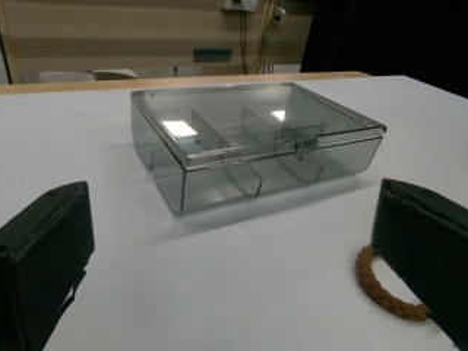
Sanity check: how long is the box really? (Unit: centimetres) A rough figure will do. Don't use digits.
Twenty centimetres
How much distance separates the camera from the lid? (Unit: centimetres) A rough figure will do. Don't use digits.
Thirty-four centimetres
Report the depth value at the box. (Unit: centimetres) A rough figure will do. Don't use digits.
Twenty centimetres
